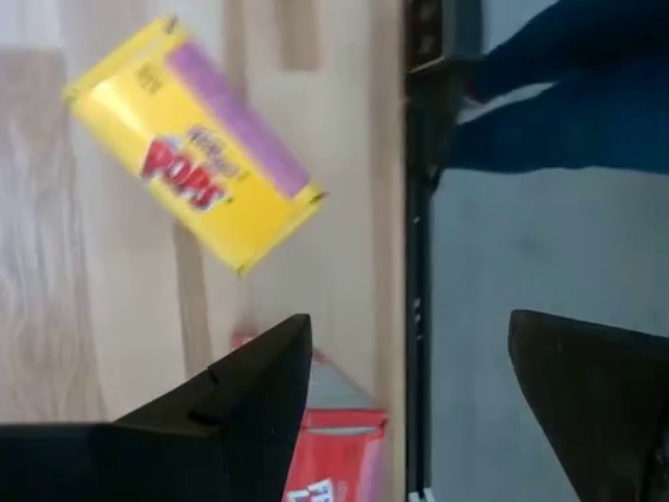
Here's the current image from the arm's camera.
Prompt: Pick the nearer of the loose yellow box located at (194, 142) and the loose red box located at (331, 449).
(A) the loose yellow box
(B) the loose red box
Response: A

Prompt: Not the length, the width: how wide is the loose yellow box located at (194, 142)?
(A) 3.8 cm
(B) 2.1 cm
(C) 6.9 cm
(D) 12.6 cm
Response: A

Prompt: what length is the loose yellow box located at (194, 142)
(A) 4.8 cm
(B) 7.2 cm
Response: B

